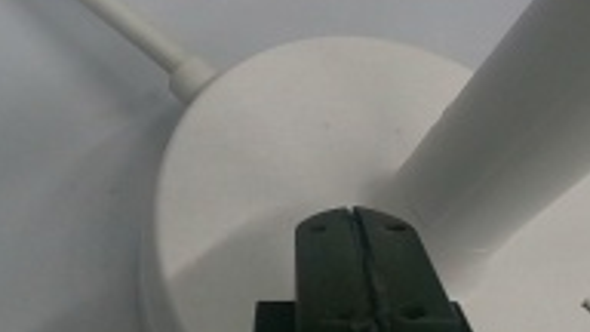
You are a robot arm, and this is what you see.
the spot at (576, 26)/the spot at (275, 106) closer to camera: the spot at (576, 26)
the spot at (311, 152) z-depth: 5.2 in
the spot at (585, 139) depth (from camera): 3.4 in
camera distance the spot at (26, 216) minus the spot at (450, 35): -2.9 in
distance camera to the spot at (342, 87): 5.7 in
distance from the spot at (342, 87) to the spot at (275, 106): 0.7 in
